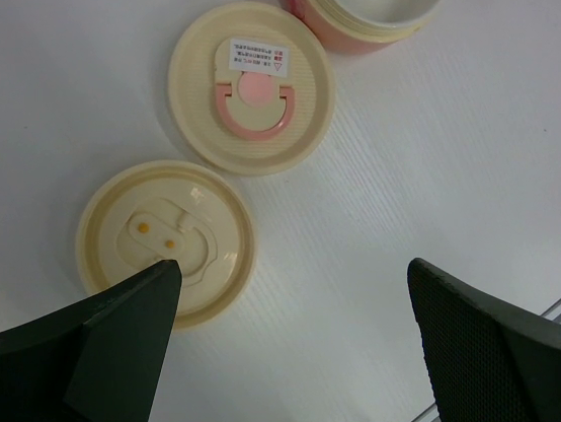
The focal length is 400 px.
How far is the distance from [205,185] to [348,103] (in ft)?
0.416

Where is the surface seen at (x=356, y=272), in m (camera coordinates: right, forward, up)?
(0.062, 0.318, -0.050)

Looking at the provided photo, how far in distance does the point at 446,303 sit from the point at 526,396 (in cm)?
4.0

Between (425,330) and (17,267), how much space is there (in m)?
0.251

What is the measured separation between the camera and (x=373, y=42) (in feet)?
0.864

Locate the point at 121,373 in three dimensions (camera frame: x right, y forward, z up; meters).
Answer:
(-0.041, 0.101, -0.042)

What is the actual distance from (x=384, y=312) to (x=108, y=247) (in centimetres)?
22.0

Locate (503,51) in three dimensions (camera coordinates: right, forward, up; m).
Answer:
(0.193, 0.338, 0.138)

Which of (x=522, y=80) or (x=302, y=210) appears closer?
(x=302, y=210)

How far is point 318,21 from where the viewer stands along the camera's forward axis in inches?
10.25

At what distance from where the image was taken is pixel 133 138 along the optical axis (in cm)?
26.7

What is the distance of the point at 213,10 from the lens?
25.8 cm

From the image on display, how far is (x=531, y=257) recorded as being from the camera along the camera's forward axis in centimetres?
36.4

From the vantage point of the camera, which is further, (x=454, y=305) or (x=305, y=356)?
(x=305, y=356)

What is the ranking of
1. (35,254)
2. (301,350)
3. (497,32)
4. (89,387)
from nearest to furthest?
(89,387) < (35,254) < (301,350) < (497,32)

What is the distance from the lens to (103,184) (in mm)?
264

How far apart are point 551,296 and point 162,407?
367 mm

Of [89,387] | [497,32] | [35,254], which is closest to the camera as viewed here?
[89,387]

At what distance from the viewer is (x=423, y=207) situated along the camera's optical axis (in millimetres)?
329

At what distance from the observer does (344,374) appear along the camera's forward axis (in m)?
0.322

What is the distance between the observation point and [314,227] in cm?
30.6

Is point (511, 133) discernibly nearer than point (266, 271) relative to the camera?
No

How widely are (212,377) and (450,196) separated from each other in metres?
0.243
